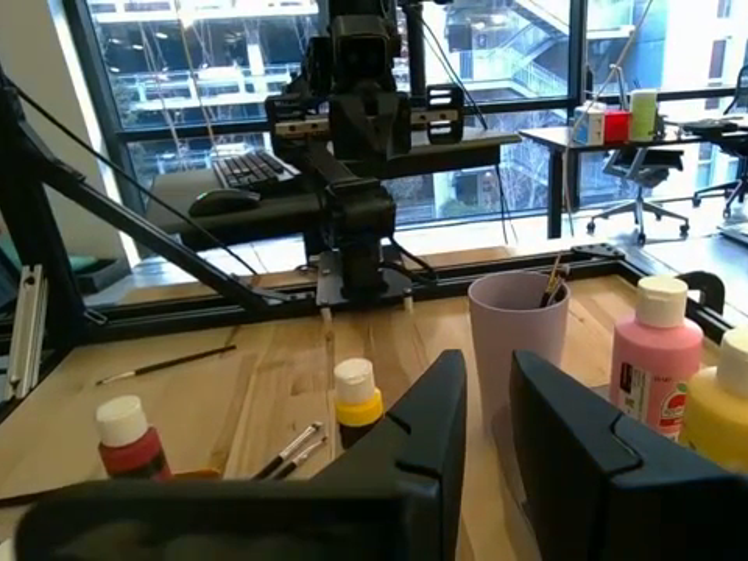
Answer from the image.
### Suppose the yellow bottle seen at (x=745, y=410) stays put and the purple cup gets nudged away from it. Seen from the camera, does the purple cup slide left or right?
Left

### If this image were mirrored left-to-right, would the purple cup then be to the right or left of the yellow bottle seen at (x=745, y=410)?
Right

